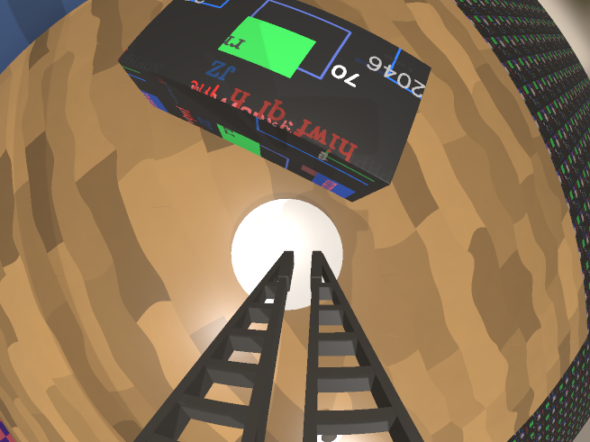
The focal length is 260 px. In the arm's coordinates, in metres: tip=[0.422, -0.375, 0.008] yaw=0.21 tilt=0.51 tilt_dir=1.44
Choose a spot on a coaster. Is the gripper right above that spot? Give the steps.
Coaster: pixel (279, 235)
Spot straight below the gripper: (291, 250)
Offset right in the image ≈ -0.011 m
Offset up in the image ≈ 0.012 m
Image right, in the arm's axes = (cos(yaw), sin(yaw)) = (cos(0.21), sin(0.21)) = (0.978, 0.208)
Image up, in the arm's axes = (-sin(yaw), cos(yaw)) = (-0.208, 0.978)
Move = offset right × image right + offset up × image up = -0.011 × (0.978, 0.208) + 0.012 × (-0.208, 0.978) = (-0.013, 0.009) m
Goal = tip + move = (0.422, -0.375) + (-0.013, 0.009) = (0.409, -0.366) m
Length of the move = √((-0.013)² + 0.009²) = 0.016 m
Lined up (within 0.02 m)? 0.016 < 0.02, so yes
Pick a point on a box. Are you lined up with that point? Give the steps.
Box: pixel (282, 82)
Spot straight below the gripper: (291, 250)
Offset right in the image ≈ -0.015 m
Offset up in the image ≈ 0.111 m
Image right, in the arm's axes = (cos(yaw), sin(yaw)) = (cos(0.21), sin(0.21)) = (0.978, 0.208)
Image up, in the arm's axes = (-sin(yaw), cos(yaw)) = (-0.208, 0.978)
Move = offset right × image right + offset up × image up = -0.015 × (0.978, 0.208) + 0.111 × (-0.208, 0.978) = (-0.038, 0.105) m
Goal = tip + move = (0.422, -0.375) + (-0.038, 0.105) = (0.384, -0.270) m
Length of the move = √((-0.038)² + 0.105²) = 0.112 m
Lined up (within 0.02 m)? 0.112 ≥ 0.02, so no
